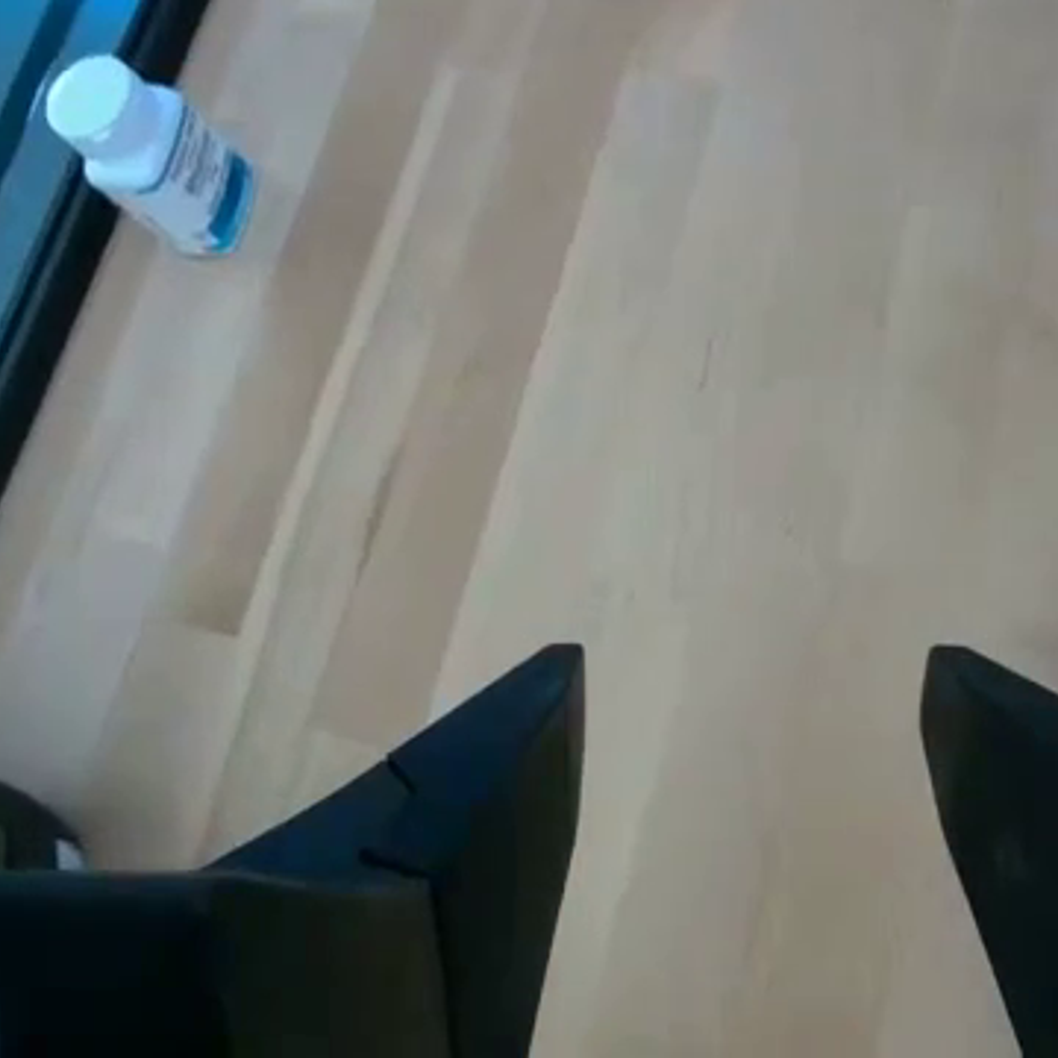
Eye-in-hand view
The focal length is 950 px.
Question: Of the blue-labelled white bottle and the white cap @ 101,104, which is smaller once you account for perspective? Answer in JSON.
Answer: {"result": "white cap"}

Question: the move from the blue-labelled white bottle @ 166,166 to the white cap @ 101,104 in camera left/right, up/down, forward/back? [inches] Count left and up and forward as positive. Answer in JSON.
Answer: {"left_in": 0.6, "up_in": 0.6, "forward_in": -0.9}

